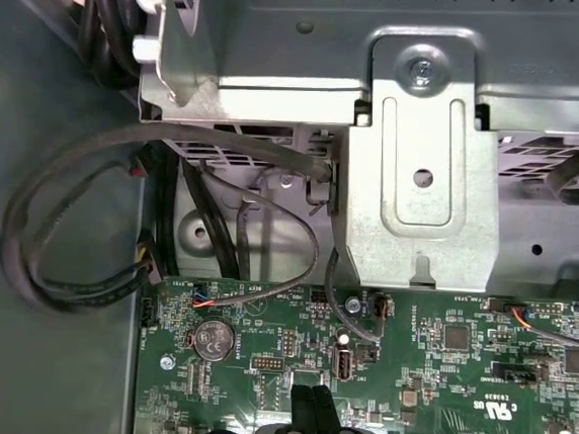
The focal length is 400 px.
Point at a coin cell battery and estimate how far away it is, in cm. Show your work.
Pixel: (210, 335)
Edge pixels: (191, 340), (235, 340)
Span in the image = 235 - 191 = 44 px
True span ~ 2.2 cm
Distance from the camera = focal length * true span / span in the image = 400 * 2.2 / 44 = 20.0 cm
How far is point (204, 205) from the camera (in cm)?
22.2
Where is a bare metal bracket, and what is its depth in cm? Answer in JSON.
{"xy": [421, 187], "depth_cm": 12.8}
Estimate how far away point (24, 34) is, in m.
0.113
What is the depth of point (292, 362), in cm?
20.3
